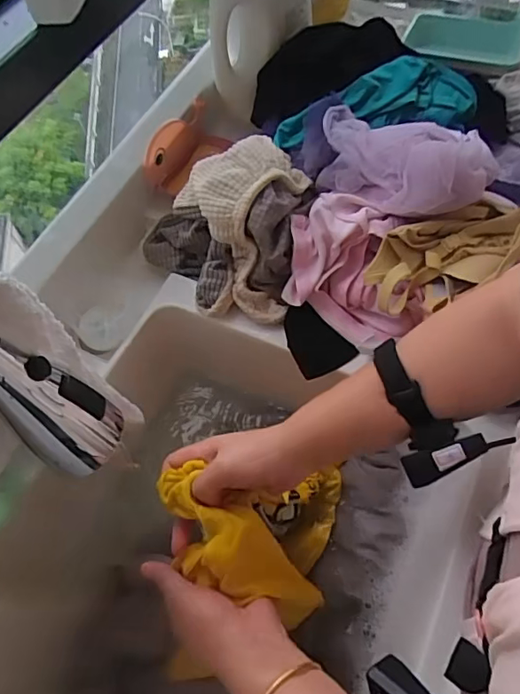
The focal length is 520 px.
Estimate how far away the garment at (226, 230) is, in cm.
62.1
